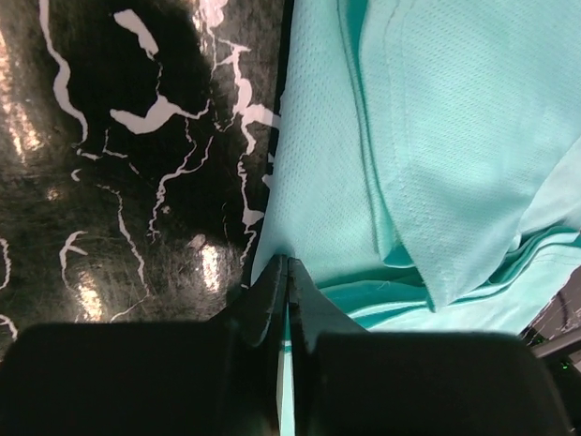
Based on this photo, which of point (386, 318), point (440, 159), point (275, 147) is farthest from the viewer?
point (386, 318)

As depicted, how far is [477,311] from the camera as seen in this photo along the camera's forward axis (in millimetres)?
227

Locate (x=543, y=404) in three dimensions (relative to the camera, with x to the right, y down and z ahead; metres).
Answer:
(0.021, 0.015, 0.030)

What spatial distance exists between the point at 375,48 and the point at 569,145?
0.123m

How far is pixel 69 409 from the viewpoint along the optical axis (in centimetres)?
2.9

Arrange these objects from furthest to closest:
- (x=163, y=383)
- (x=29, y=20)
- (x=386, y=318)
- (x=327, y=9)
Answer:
(x=386, y=318), (x=327, y=9), (x=29, y=20), (x=163, y=383)

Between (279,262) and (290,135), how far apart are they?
0.046m

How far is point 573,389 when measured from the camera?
45.3 centimetres

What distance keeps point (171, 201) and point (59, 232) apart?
0.033 m

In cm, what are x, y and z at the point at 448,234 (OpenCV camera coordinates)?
(7.0, 0.7, 16.0)

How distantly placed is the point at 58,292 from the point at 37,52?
0.246ft

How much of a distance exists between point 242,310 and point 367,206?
75mm

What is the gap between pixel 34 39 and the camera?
78mm

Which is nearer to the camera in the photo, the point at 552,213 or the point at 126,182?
the point at 126,182

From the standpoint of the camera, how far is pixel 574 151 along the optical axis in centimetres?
17.7

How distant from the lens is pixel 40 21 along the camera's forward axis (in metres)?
0.076

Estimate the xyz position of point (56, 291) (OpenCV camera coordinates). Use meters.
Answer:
(-0.076, 0.024, 0.118)

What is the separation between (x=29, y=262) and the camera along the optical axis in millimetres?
108

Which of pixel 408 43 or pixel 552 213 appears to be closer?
pixel 408 43

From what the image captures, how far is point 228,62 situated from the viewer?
0.317 feet

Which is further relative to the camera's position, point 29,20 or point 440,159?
point 440,159

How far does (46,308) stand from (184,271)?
1.79 inches

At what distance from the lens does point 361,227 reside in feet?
0.491
